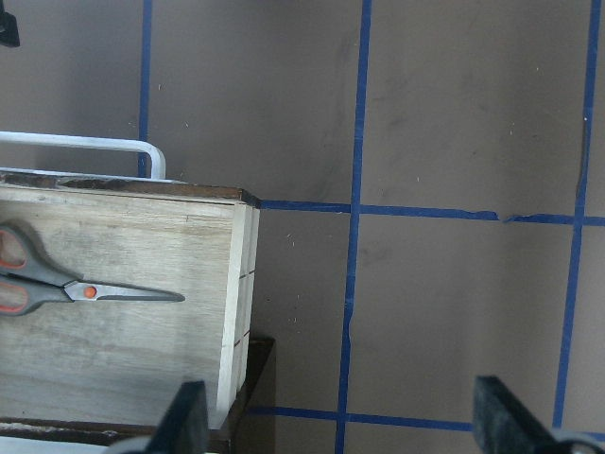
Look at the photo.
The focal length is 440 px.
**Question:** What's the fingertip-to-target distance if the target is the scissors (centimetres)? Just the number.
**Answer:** 33.5

